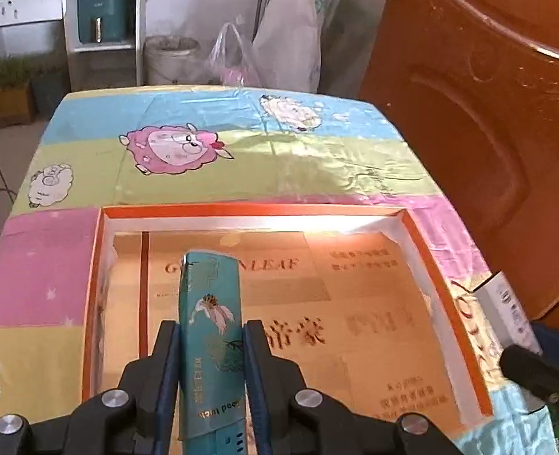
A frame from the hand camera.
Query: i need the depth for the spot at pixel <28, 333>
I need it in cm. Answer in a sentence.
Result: The spot at pixel <28, 333> has a depth from the camera of 20.5 cm.
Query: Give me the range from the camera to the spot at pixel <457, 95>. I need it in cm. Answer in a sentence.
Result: The range from the camera to the spot at pixel <457, 95> is 68.5 cm.
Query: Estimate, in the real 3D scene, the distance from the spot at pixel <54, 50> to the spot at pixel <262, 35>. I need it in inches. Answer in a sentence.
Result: A string stretched from the spot at pixel <54, 50> to the spot at pixel <262, 35> would measure 42.1 in.
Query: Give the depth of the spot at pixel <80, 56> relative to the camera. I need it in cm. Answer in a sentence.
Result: Seen from the camera, the spot at pixel <80, 56> lies at a depth of 130.9 cm.
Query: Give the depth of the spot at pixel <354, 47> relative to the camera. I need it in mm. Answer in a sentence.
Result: The z-distance from the camera to the spot at pixel <354, 47> is 1378 mm.
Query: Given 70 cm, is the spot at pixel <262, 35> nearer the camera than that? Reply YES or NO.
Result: NO
